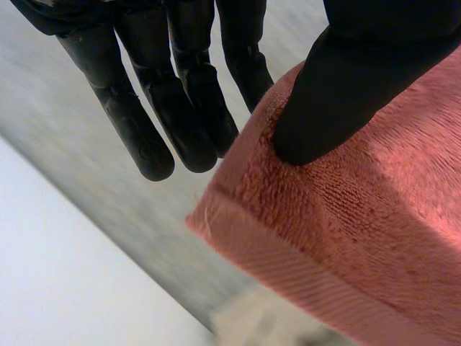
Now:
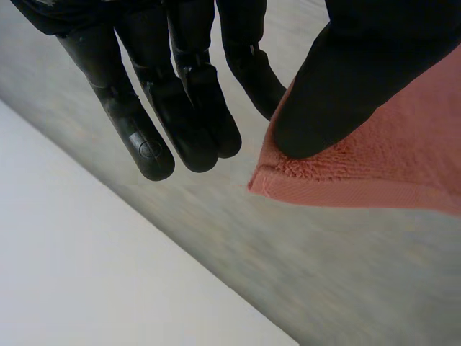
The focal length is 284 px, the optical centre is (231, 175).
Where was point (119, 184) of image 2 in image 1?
[17, 137]
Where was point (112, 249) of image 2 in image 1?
[4, 197]
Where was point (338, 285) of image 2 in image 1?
[197, 248]
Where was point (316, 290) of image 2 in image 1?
[182, 250]
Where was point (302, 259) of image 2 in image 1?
[176, 227]
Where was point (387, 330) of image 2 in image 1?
[223, 280]
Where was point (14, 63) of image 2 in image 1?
out of view
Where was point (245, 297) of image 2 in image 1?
[125, 251]
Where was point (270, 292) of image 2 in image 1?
[146, 249]
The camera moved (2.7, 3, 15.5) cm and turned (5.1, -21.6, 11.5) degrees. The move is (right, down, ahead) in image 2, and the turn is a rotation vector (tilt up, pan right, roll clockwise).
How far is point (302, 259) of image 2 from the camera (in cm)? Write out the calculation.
In image 1: (176, 227)
Lens distortion: small
Without the rotation = (176, 227) rotated by (-5.1, 21.6, -11.5) degrees = (298, 253)
Parallax in y = 253 - 259 = -6 px, too small to triangulate
Depth by eye ≈ 53.7 cm
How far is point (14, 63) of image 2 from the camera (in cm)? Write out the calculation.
In image 1: out of view, so can't triangulate
Depth by eye ≈ 76.5 cm
